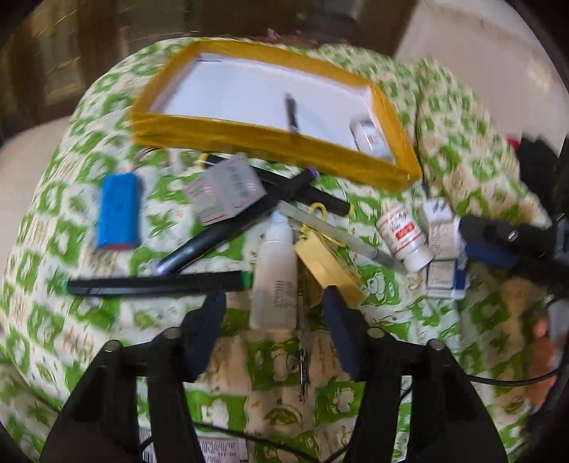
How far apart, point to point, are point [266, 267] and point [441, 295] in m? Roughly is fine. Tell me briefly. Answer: The vector from point [266, 267] to point [441, 295] has a length of 0.16 m.
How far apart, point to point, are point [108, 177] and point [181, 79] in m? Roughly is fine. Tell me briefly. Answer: The vector from point [108, 177] to point [181, 79] has a length of 0.19 m.
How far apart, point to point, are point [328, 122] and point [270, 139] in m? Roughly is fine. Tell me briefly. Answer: The vector from point [328, 122] to point [270, 139] has a length of 0.13 m.
